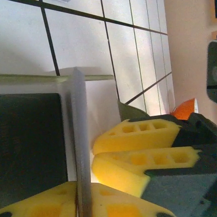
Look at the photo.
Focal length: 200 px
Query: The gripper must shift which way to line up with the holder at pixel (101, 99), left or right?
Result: I'm going with right.
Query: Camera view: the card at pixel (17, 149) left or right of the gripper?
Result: Left, I think.
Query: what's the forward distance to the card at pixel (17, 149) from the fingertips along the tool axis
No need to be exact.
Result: About 18 mm along the axis.
